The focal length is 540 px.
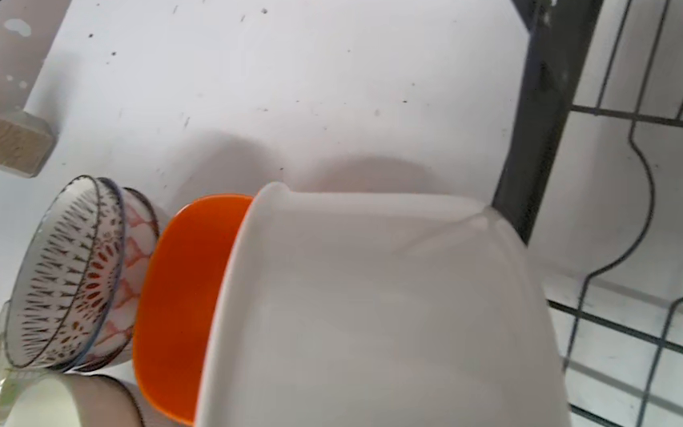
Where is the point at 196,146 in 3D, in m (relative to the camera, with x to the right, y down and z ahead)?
(-0.115, -0.052, 0.452)

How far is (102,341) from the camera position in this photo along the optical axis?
1.096 feet

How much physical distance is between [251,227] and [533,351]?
4.8 centimetres

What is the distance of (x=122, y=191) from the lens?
35.4cm

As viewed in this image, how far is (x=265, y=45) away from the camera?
43.5cm

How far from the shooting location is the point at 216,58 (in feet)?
1.53

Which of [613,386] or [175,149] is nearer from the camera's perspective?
[613,386]

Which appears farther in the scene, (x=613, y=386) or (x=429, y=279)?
(x=613, y=386)

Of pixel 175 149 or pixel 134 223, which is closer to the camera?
pixel 134 223

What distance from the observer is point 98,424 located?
12.12 inches

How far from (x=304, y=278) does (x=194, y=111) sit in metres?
0.41

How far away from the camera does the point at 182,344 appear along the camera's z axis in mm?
335

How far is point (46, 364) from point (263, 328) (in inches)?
12.11

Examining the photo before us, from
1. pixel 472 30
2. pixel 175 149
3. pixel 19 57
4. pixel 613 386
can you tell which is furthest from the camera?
pixel 19 57

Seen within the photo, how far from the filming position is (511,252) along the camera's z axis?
8.9 cm

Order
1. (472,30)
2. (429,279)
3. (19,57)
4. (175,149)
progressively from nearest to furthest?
(429,279)
(472,30)
(175,149)
(19,57)

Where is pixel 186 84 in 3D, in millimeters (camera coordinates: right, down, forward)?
(-131, -105, 481)

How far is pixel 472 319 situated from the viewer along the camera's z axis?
0.261 ft

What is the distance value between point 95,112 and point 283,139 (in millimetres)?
256

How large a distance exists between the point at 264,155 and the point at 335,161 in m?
0.07

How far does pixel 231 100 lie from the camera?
0.44 metres

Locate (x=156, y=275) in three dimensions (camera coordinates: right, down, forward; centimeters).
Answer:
(-10.5, 3.3, 32.8)

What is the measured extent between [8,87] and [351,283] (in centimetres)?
73.7
